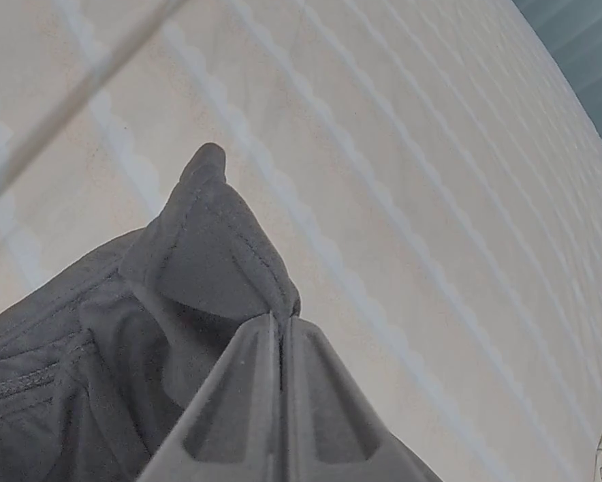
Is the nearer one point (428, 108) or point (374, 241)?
point (374, 241)

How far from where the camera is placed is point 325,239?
256mm

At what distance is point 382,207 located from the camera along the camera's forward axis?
0.958 feet

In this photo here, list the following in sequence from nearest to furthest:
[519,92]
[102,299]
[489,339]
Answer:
[102,299] → [489,339] → [519,92]

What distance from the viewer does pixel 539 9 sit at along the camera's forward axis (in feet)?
3.14

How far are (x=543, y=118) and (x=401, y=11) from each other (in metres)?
0.40

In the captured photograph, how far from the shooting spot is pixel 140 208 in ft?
0.63

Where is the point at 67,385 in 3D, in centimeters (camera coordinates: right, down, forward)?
(-11.0, 7.7, 15.3)

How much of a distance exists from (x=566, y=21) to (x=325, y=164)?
1.34m

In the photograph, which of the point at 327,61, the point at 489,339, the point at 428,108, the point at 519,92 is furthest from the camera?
the point at 519,92

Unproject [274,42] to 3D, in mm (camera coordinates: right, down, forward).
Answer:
(-22, -168, 269)

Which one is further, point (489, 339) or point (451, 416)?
point (489, 339)

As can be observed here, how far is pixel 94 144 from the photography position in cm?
18.2

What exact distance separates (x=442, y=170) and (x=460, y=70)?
0.20m

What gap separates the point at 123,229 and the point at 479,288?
0.32 m

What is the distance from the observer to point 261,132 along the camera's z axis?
244 mm

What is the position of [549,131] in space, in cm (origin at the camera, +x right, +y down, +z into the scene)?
(48.4, -18.3, 58.2)

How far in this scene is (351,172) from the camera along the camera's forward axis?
0.924ft

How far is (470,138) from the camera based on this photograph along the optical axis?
399 mm

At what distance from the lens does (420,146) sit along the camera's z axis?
339mm

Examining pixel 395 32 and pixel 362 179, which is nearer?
pixel 362 179

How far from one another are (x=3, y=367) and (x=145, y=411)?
0.07m

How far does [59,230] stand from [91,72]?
10.3 cm
